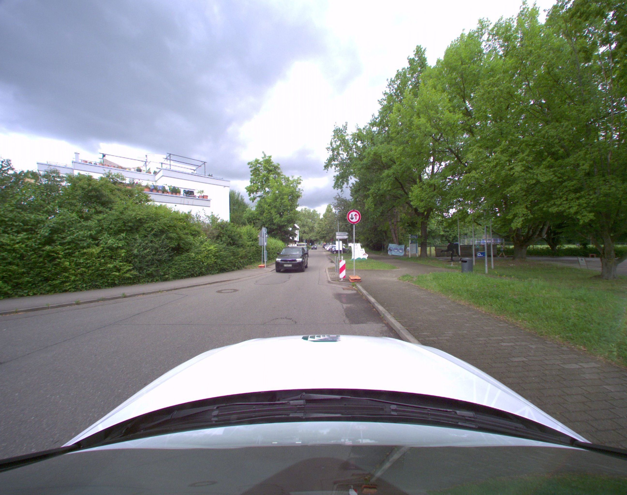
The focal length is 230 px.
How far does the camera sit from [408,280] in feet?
30.9

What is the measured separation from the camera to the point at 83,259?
7.97 metres

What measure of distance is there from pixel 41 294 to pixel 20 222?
2.23 meters

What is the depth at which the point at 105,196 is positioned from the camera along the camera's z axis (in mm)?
9297

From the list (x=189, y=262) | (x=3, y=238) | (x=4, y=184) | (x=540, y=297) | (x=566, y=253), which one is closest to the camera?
(x=540, y=297)

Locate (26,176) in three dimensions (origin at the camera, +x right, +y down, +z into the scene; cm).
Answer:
(-1001, -237, 804)

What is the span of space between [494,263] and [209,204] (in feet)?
79.2

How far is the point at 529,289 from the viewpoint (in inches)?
206

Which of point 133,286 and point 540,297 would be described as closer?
point 540,297

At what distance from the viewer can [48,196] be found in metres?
8.07

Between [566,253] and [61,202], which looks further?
[566,253]

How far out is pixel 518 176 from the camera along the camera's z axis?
10973 mm

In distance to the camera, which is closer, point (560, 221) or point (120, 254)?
point (120, 254)

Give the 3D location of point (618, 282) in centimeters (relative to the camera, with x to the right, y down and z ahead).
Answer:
(1309, 156, 1022)

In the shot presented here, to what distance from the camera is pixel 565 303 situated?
4.28 meters

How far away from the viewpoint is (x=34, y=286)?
7201 millimetres

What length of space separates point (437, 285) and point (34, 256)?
1240 centimetres

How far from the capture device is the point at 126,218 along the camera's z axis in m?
9.09

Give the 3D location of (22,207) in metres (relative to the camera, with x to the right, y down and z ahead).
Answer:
(-9.35, -1.19, 7.42)

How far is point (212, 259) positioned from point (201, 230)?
7.14ft

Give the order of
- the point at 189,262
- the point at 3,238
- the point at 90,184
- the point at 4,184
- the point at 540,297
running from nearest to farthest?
1. the point at 540,297
2. the point at 3,238
3. the point at 4,184
4. the point at 90,184
5. the point at 189,262

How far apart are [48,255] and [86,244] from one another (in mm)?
935

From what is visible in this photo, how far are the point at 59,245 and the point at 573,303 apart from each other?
13492 mm
